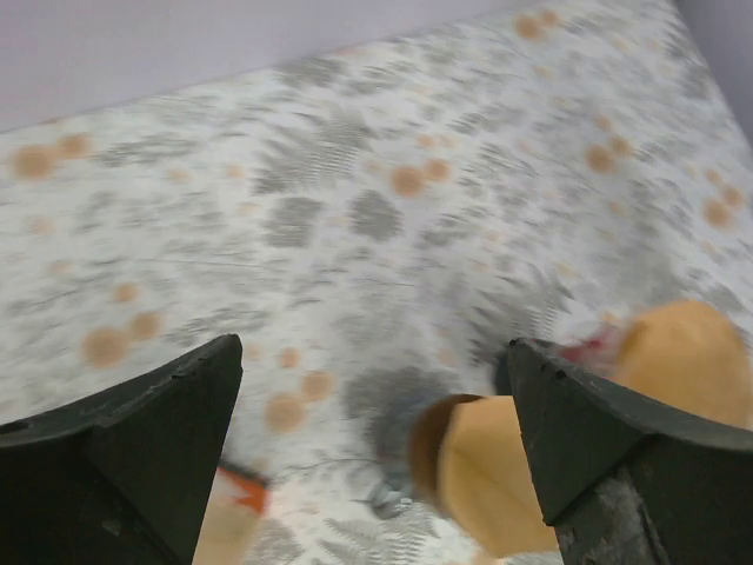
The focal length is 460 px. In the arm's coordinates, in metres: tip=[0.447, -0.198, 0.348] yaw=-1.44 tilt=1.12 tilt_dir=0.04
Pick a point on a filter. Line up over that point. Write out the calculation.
Filter: pixel (494, 471)
Going straight down, the gripper lands at: (310, 382)
Gap right in the picture: about 0.112 m
Gap up in the picture: about -0.061 m
Picture right, in the arm's axes = (cos(yaw), sin(yaw)) = (cos(-1.44), sin(-1.44)) = (0.130, -0.991)
Picture up, in the arm's axes = (-sin(yaw), cos(yaw)) = (0.991, 0.130)
Move = gap right * picture right + gap up * picture up = 0.112 * (0.130, -0.991) + (-0.061) * (0.991, 0.130) = (-0.046, -0.119) m
Goal = tip + move = (0.447, -0.198) + (-0.046, -0.119) = (0.401, -0.317) m
Length of the move = sqrt((-0.046)^2 + (-0.119)^2) = 0.128 m
Lined up already (within 0.02 m)? 0.128 >= 0.02, so no
